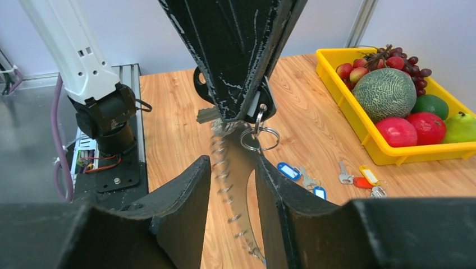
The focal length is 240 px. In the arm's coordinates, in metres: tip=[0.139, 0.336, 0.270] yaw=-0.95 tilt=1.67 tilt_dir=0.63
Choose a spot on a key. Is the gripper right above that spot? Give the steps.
Key: pixel (209, 114)
Where the gripper would land: (226, 162)
Error right in the image ≈ -0.010 m
Error up in the image ≈ 0.011 m
Image right, in the arm's axes = (cos(yaw), sin(yaw)) = (cos(-0.95), sin(-0.95)) = (0.582, -0.813)
Image up, in the arm's axes = (-sin(yaw), cos(yaw)) = (0.813, 0.582)
Move = error right · image right + error up · image up = -0.010 · (0.582, -0.813) + 0.011 · (0.813, 0.582) = (0.003, 0.015) m
Target = tip + move = (0.139, 0.336) + (0.003, 0.015) = (0.142, 0.351) m
Length of the move = √(0.003² + 0.015²) = 0.015 m
Lined up (within 0.02 m)? 0.015 < 0.02, so yes
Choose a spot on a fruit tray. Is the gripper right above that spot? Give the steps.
Fruit tray: pixel (385, 155)
Where the gripper would land: (226, 162)
Error right in the image ≈ 0.296 m
Error up in the image ≈ 0.196 m
Image right, in the arm's axes = (cos(yaw), sin(yaw)) = (cos(-0.95), sin(-0.95)) = (0.582, -0.813)
Image up, in the arm's axes = (-sin(yaw), cos(yaw)) = (0.813, 0.582)
Move = error right · image right + error up · image up = 0.296 · (0.582, -0.813) + 0.196 · (0.813, 0.582) = (0.332, -0.127) m
Target = tip + move = (0.139, 0.336) + (0.332, -0.127) = (0.471, 0.209) m
Length of the move = √(0.332² + (-0.127)²) = 0.355 m
Lined up (within 0.02 m)? 0.355 ≥ 0.02, so no
